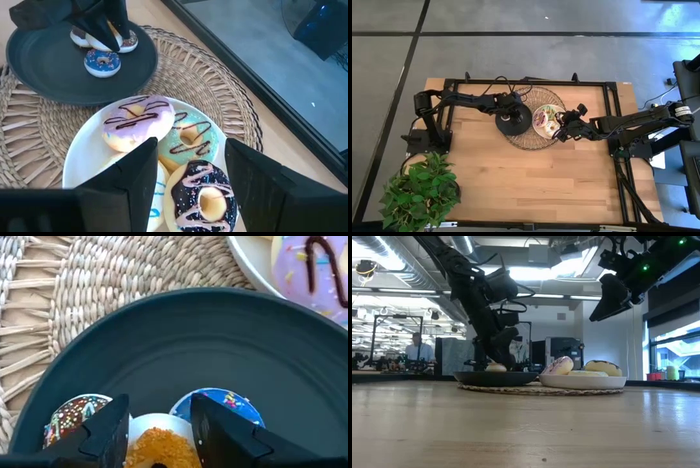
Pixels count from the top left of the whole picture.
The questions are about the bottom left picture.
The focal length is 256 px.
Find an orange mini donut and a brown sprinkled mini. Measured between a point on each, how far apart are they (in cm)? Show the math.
Orange mini donut: pixel (155, 452), depth ~ 9.9 cm
Brown sprinkled mini: pixel (72, 419), depth ~ 12.6 cm
Offset in the image plane ~ 4.0 cm
Depth offset = 12.6 - 9.9 = 2.7 cm
Total distance = sqrt(offset in the image plane**2 + depth offset**2) = sqrt(4.0**2 + 2.7**2) = 4.8 cm
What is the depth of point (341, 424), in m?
0.129
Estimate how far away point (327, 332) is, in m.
0.124
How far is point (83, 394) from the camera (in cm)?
13.2
